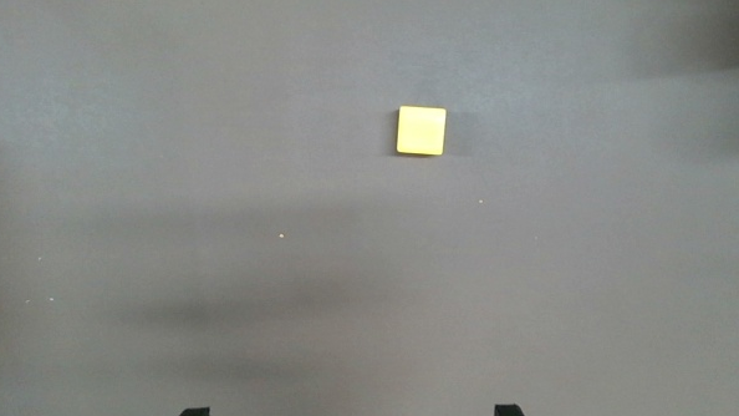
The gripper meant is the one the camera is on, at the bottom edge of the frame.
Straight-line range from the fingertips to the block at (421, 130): 40 cm.
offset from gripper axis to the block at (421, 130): Right: 5 cm, then up: 14 cm.
